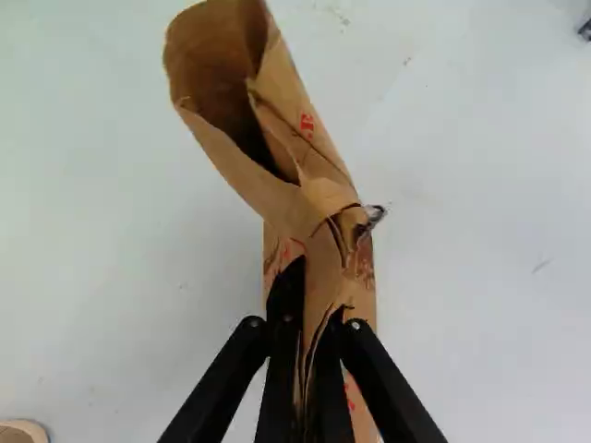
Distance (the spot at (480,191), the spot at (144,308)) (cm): 86.9
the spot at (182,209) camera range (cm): 54.6
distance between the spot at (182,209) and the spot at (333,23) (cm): 75.7
